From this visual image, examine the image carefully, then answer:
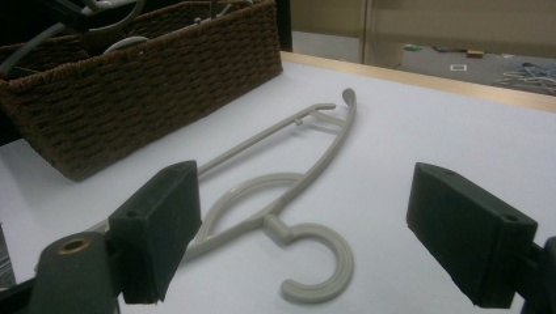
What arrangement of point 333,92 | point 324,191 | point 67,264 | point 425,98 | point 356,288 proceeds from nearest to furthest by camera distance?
point 67,264 → point 356,288 → point 324,191 → point 425,98 → point 333,92

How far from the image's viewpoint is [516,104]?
38.7 cm

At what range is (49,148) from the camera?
0.298m

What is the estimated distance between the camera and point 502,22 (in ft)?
3.872

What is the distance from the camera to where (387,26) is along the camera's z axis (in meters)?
1.497

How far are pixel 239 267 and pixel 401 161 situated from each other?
0.631ft

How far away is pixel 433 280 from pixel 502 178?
5.35 inches

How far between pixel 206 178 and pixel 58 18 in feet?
0.919

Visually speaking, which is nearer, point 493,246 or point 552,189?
point 493,246

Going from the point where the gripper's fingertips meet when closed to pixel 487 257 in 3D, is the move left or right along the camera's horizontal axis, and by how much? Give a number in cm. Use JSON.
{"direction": "right", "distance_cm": 4.1}

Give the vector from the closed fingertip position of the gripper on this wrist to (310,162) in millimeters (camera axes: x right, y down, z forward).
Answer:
(26, 0, 196)

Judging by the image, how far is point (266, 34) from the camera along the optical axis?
46.6 cm

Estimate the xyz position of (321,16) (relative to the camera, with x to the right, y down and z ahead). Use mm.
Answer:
(263, -834, 1681)

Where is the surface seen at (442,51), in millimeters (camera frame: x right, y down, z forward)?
(1221, -780, 2094)

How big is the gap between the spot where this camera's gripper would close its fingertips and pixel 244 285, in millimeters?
131

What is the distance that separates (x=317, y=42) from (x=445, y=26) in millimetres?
905

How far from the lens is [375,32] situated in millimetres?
1552

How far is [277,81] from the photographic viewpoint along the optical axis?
0.497 meters

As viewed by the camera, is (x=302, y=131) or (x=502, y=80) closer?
(x=302, y=131)

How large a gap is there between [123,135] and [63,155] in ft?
0.210

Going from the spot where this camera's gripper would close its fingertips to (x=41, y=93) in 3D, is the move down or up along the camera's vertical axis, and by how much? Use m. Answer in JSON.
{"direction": "up", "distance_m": 0.069}

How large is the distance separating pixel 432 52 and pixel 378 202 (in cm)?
228.1

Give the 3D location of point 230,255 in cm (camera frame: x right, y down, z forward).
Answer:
(-3.8, 7.9, 22.7)

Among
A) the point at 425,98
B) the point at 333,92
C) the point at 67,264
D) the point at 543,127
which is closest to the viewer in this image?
the point at 67,264

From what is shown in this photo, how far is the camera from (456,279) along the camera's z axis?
7.8 cm

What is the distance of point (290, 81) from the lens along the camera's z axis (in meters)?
0.490
